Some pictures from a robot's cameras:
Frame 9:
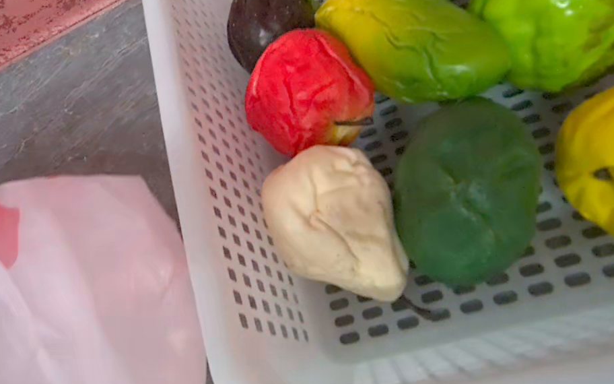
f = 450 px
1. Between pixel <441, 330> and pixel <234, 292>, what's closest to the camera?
pixel <234, 292>
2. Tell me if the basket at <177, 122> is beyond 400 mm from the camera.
no
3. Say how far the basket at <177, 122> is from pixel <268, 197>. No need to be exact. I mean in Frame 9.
about 61 mm
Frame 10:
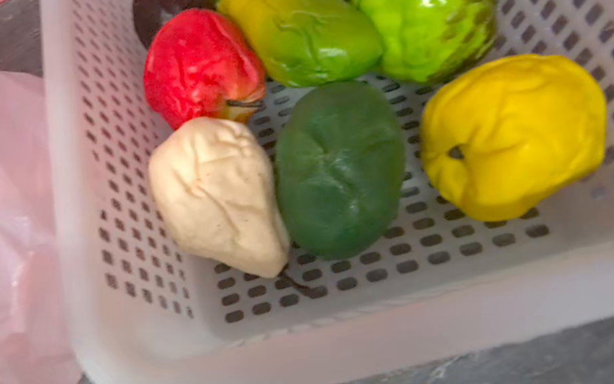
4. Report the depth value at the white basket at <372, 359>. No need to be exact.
about 149 mm
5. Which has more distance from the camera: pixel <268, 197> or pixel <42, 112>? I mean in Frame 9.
pixel <42, 112>
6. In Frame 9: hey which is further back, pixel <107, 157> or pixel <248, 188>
pixel <107, 157>
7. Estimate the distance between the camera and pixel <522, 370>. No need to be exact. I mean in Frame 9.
about 171 mm
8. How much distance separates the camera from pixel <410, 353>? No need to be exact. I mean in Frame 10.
about 149 mm
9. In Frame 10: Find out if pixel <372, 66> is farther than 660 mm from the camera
no
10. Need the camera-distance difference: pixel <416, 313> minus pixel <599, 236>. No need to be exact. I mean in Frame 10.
about -103 mm
